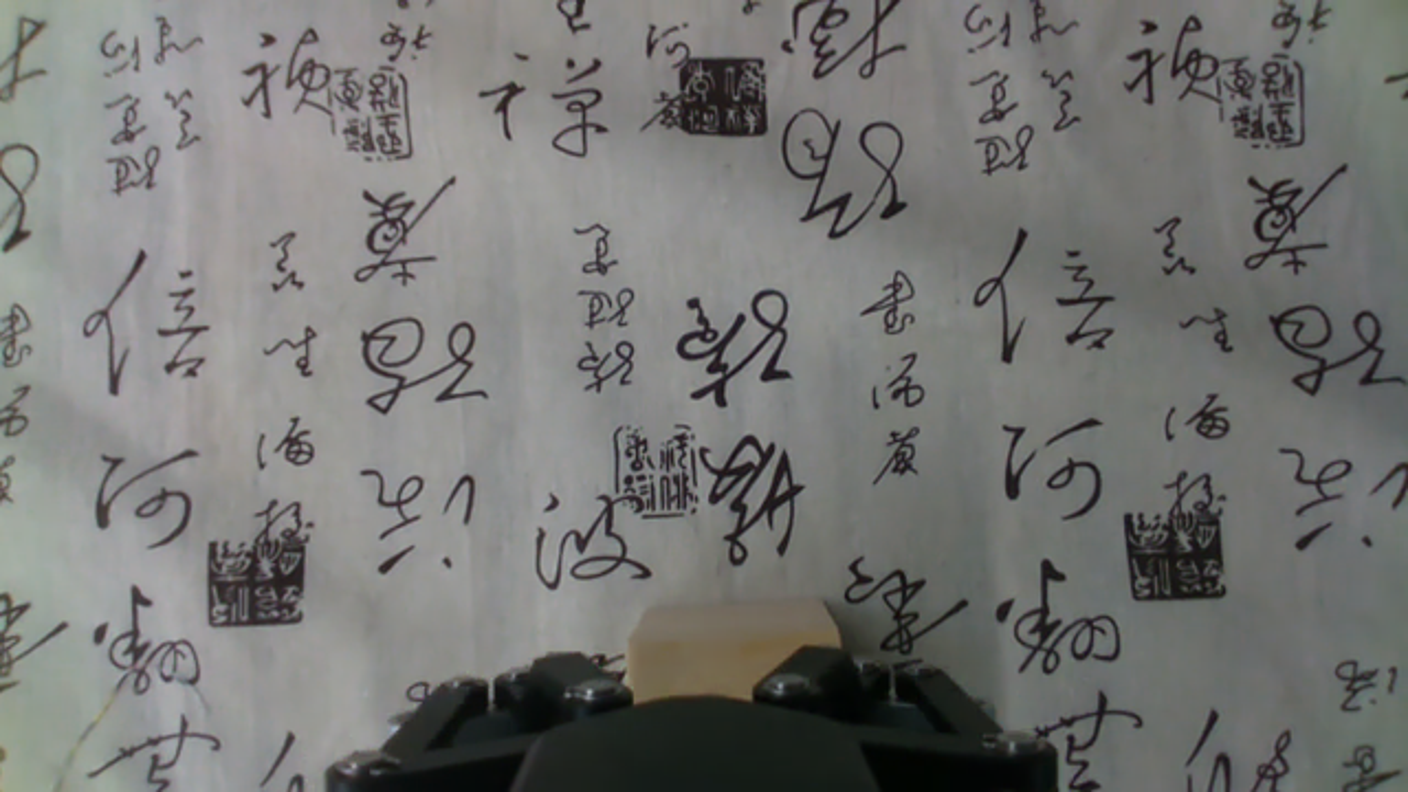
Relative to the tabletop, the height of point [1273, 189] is 0.0 cm.
